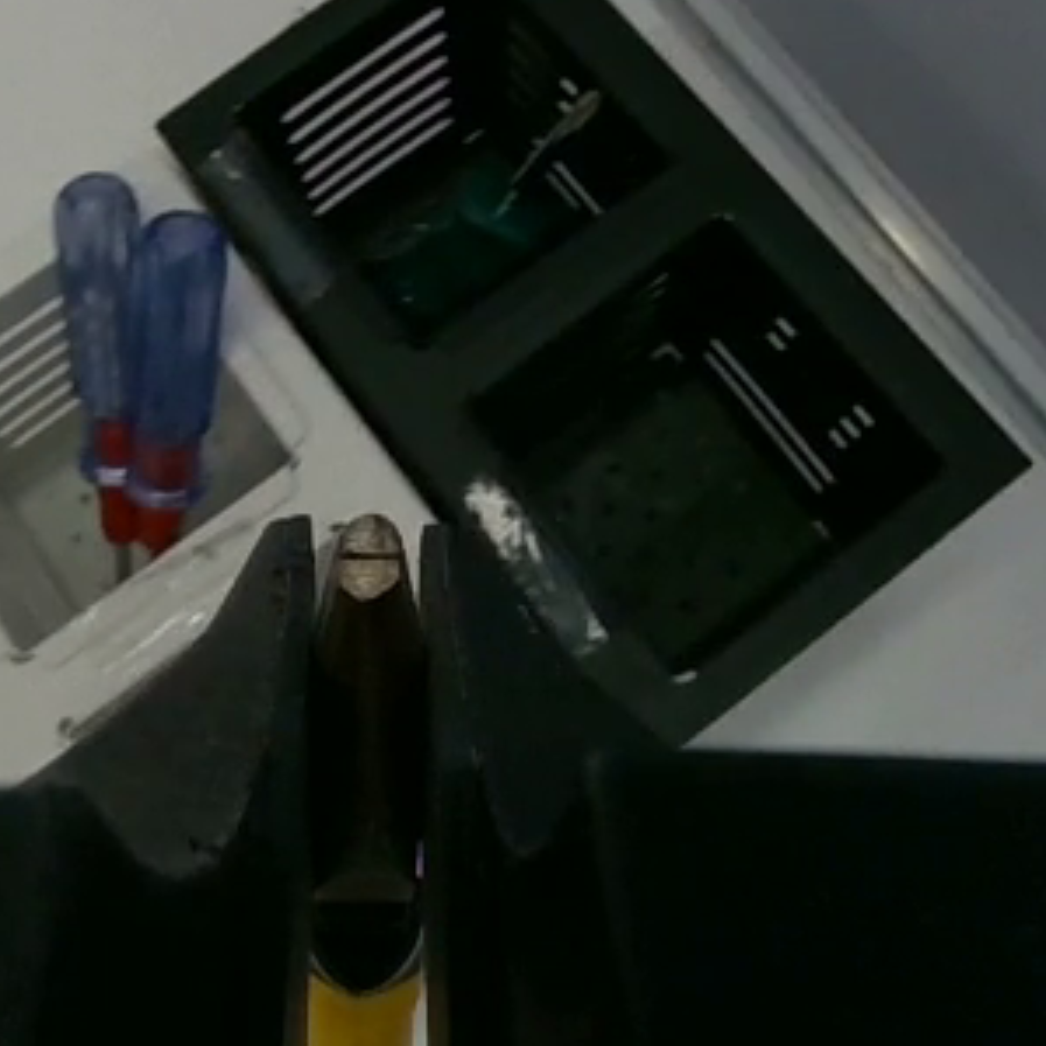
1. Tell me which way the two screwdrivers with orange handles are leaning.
The two screwdrivers have see-through blue handles, not orange ones.
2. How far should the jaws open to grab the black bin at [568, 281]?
roughly 10.8 cm
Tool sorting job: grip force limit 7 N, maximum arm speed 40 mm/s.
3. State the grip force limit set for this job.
7 N
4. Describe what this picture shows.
Dark gripper jaws hold a metal-tipped tool with a yellow part over a white surface, next to a black two-compartment container and a pale container with two blue-handled screwdrivers.
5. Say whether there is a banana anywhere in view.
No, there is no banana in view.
